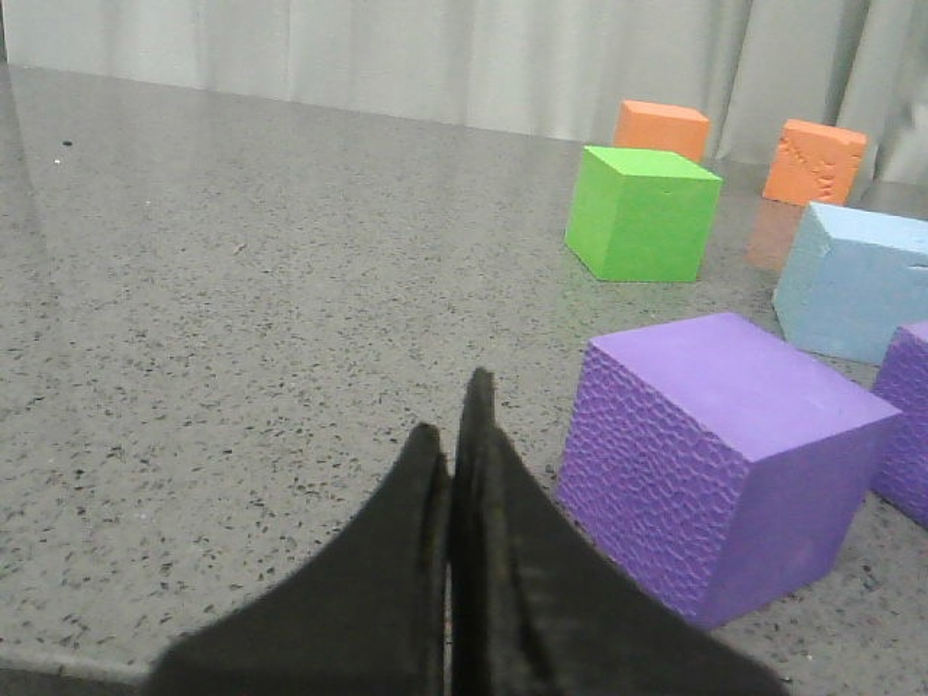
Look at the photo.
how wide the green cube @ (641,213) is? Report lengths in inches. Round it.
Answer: about 3 in
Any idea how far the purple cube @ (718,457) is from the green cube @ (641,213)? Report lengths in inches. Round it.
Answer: about 9 in
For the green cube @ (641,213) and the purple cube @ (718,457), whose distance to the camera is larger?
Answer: the green cube
